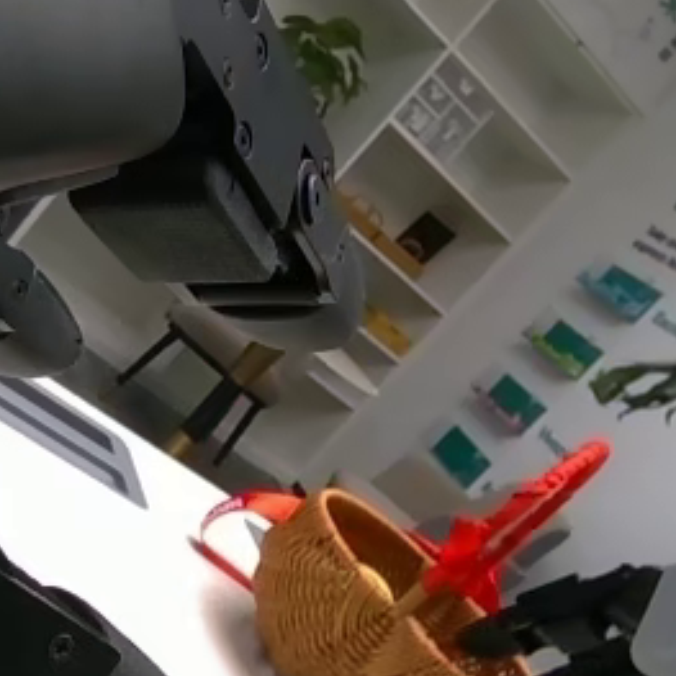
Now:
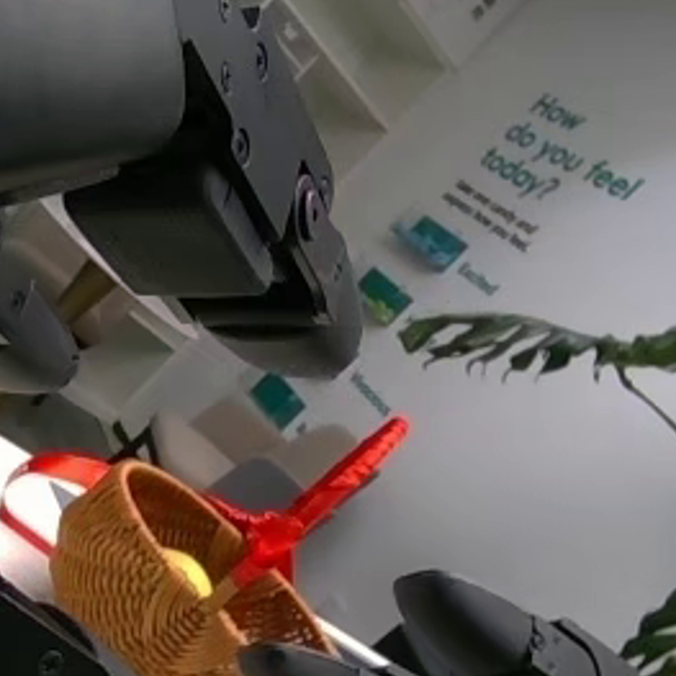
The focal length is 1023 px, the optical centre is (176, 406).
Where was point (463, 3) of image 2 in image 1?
[649, 46]
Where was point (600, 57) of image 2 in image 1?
out of view
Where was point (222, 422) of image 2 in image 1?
[404, 481]
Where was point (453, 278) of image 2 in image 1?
[647, 328]
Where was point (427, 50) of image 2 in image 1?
[611, 96]
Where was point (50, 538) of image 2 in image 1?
[247, 567]
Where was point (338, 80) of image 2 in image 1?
[516, 132]
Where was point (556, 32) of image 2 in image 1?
out of view
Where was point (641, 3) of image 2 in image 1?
out of view
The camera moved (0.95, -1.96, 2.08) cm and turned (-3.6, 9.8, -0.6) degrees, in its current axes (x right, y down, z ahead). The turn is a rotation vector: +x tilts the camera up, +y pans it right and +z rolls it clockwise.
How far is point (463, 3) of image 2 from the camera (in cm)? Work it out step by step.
Match in image 1: (649, 46)
Lens distortion: small
With the camera's turn undone = (649, 46) rotated by (3.6, -9.8, 0.6) degrees = (462, 1)
Shift in y = 1 - 3 = -2 px, too small to triangulate
Estimated depth ~ 379.6 cm
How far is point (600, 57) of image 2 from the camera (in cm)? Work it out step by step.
Match in image 1: out of view, so can't triangulate
Estimated depth ~ 347.9 cm
